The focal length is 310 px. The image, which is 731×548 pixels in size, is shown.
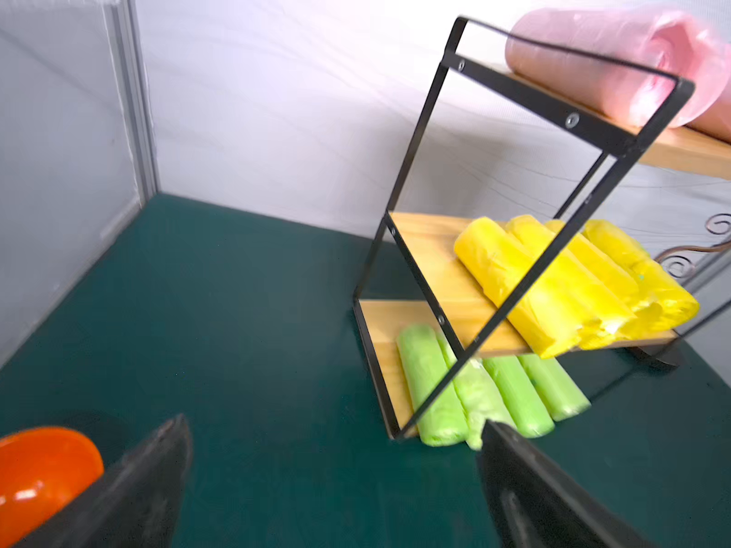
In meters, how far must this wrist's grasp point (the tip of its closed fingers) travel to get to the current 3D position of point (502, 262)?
0.254

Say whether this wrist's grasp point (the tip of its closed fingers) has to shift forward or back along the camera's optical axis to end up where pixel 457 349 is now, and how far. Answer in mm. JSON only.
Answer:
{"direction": "forward", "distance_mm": 174}

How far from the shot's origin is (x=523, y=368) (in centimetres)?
44.8

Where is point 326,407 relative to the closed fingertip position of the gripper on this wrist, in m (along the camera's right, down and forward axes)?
(-0.039, 0.103, 0.278)

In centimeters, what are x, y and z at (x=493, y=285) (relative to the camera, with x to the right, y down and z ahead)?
(12.1, 1.0, 30.9)

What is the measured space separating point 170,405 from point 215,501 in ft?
0.347

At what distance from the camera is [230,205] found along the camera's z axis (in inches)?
24.41

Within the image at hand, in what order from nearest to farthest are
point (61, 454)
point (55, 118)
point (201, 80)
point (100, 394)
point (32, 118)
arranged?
point (61, 454), point (100, 394), point (32, 118), point (55, 118), point (201, 80)

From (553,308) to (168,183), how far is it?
67.2cm

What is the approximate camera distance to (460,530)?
0.330 m

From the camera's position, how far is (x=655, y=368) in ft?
2.025

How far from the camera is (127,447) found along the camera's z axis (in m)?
0.284

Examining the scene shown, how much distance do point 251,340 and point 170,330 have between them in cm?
10.3

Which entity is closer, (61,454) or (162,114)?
(61,454)

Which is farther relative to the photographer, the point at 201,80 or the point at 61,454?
the point at 201,80

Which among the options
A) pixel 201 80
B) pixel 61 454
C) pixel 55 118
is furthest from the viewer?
pixel 201 80

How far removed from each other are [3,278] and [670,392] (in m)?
0.999

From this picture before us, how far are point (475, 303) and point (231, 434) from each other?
283mm

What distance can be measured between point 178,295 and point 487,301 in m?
0.402

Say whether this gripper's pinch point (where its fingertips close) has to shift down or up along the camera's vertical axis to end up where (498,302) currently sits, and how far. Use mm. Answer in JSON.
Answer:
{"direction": "up", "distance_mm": 24}

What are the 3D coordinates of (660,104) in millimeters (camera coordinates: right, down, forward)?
(147, -80, 167)

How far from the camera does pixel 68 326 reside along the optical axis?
34.1 cm

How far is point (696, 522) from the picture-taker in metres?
0.423

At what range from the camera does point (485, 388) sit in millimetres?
384

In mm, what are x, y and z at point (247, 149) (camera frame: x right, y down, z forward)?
(-224, -222, 557)

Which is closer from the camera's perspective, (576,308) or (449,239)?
(576,308)

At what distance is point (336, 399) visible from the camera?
386 mm
